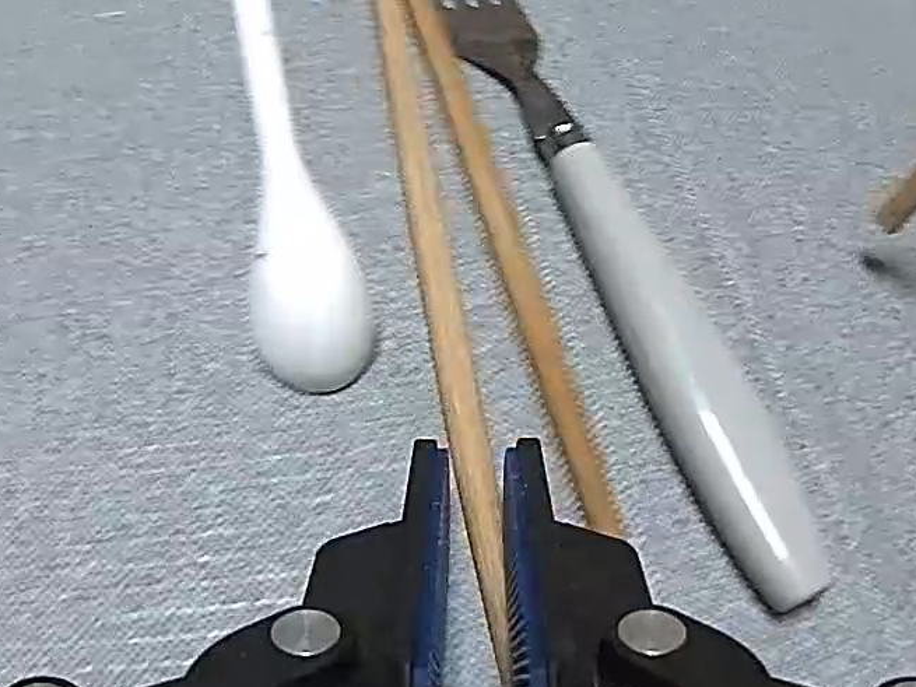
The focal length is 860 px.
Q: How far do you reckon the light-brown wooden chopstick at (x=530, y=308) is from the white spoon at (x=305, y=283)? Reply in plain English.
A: The straight-line distance between the light-brown wooden chopstick at (x=530, y=308) and the white spoon at (x=305, y=283) is 4.1 cm.
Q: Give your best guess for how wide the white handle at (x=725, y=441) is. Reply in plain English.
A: The white handle at (x=725, y=441) is approximately 1.6 cm in width.
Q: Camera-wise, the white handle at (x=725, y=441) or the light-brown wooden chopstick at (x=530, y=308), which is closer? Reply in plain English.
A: Of the white handle at (x=725, y=441) and the light-brown wooden chopstick at (x=530, y=308), the shallower in depth is the white handle.
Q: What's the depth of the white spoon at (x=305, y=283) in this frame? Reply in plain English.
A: In this image, the depth of the white spoon at (x=305, y=283) is roughly 14.2 cm.
